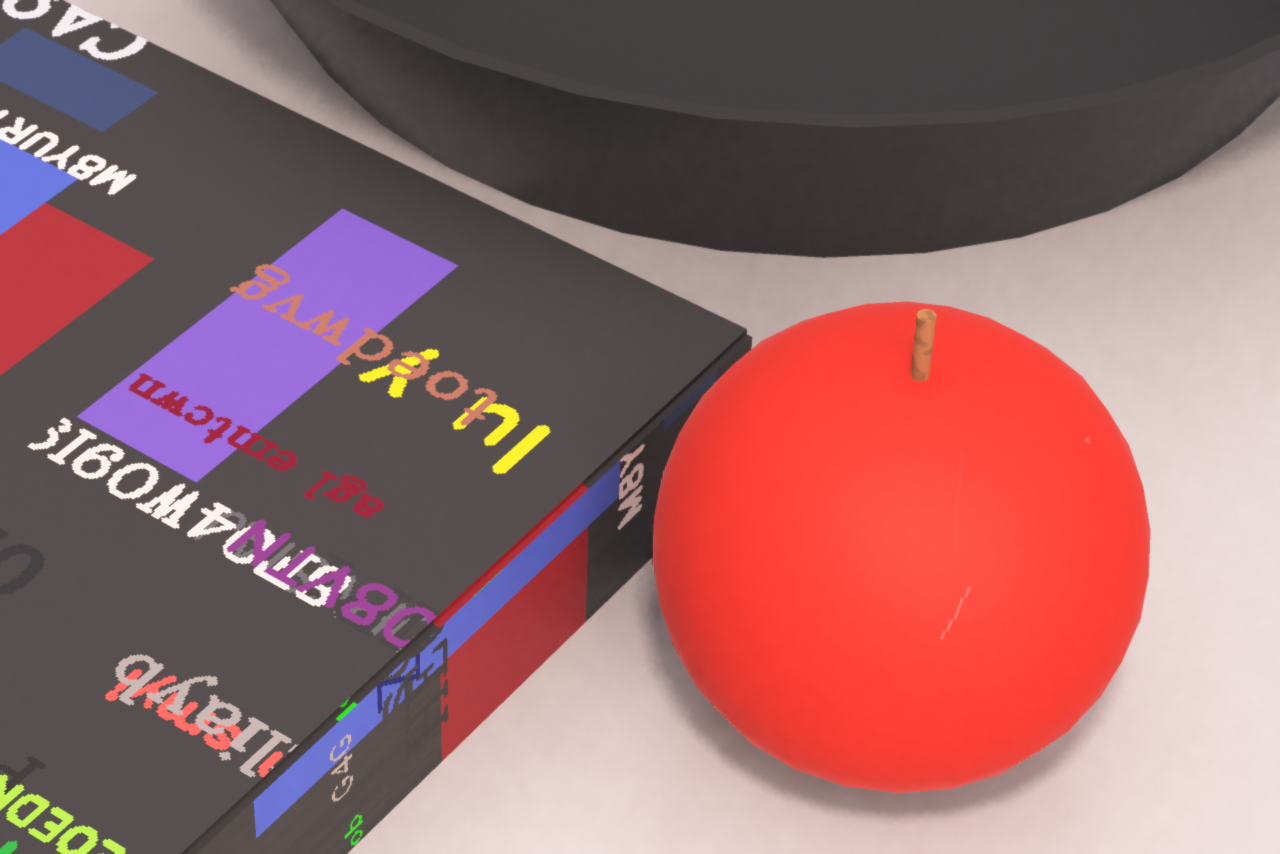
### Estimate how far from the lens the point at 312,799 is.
43.3 centimeters

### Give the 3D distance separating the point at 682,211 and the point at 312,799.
13.9 centimeters

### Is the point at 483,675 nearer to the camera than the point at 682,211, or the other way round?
the point at 483,675

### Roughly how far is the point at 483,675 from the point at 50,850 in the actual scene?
7.3 centimeters

